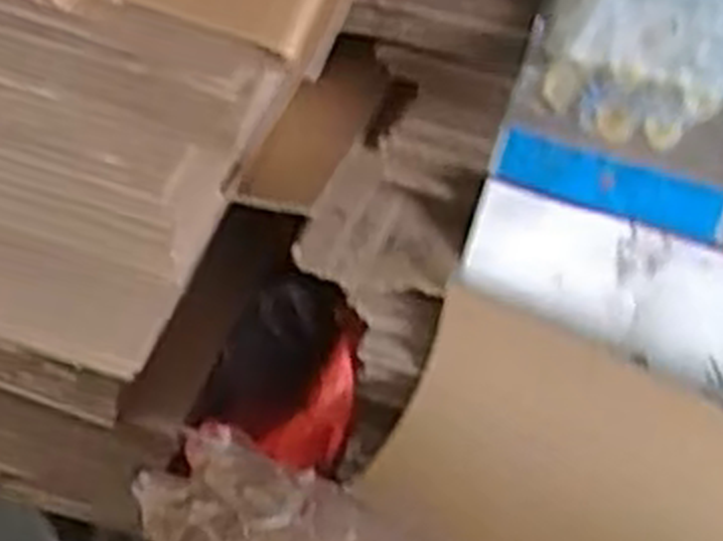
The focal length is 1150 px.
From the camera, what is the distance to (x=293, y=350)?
3.163ft

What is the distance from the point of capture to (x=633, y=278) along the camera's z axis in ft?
2.388

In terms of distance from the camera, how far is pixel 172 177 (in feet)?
2.308

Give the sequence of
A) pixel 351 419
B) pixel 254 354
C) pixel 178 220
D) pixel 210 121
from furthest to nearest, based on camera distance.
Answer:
pixel 254 354 > pixel 351 419 > pixel 178 220 > pixel 210 121

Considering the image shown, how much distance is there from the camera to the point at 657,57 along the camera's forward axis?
2.110 feet

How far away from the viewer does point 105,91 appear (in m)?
0.664

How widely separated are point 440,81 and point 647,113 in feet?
0.487

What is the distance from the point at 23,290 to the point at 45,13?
0.245 m

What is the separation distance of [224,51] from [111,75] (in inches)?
3.67

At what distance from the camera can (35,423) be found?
0.897m

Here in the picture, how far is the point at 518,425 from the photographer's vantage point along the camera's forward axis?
753mm

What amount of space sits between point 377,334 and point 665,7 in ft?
0.952

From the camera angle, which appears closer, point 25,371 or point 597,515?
point 597,515

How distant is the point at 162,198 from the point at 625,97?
286 mm

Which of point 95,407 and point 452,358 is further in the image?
point 95,407

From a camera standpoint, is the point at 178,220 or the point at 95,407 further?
the point at 95,407

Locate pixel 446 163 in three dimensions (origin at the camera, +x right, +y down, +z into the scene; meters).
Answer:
(0.055, -0.069, 0.750)

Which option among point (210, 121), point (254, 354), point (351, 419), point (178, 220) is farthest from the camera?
point (254, 354)

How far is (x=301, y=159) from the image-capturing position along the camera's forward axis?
834 mm

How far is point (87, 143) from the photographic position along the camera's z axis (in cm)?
70.8

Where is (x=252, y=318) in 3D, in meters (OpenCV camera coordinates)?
(-0.089, 0.040, 0.943)

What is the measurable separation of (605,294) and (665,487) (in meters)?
0.122

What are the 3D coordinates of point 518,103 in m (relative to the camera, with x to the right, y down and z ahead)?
(0.093, -0.099, 0.685)
